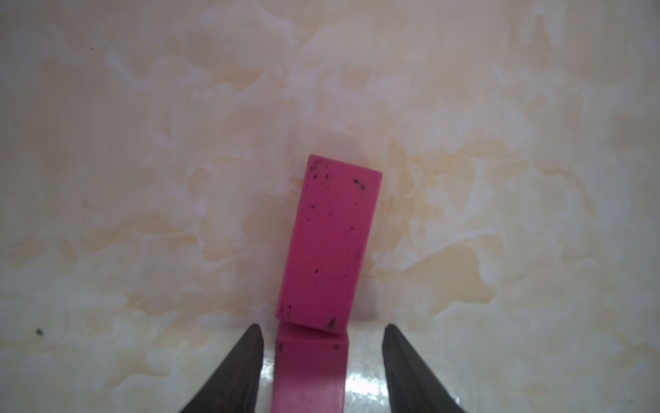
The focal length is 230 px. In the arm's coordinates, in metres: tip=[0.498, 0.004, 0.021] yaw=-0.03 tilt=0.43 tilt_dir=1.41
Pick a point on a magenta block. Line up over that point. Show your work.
Magenta block: at (310, 371)
Spot straight below the gripper: (323, 335)
Offset right in the image ≈ -0.005 m
Offset up in the image ≈ -0.003 m
Image right, in the arm's axes = (cos(yaw), sin(yaw)) = (cos(-0.03), sin(-0.03)) = (1.000, -0.030)
Image up, in the arm's axes = (-sin(yaw), cos(yaw)) = (0.030, 1.000)
Move = offset right × image right + offset up × image up = -0.005 × (1.000, -0.030) + (-0.003) × (0.030, 1.000) = (-0.005, -0.003) m
Goal = tip + move = (0.498, 0.004) + (-0.005, -0.003) = (0.493, 0.001) m
Distance to move = √((-0.005)² + (-0.003)²) = 0.006 m
Lined up before moving (within 0.02 m)? 0.006 < 0.02, so yes
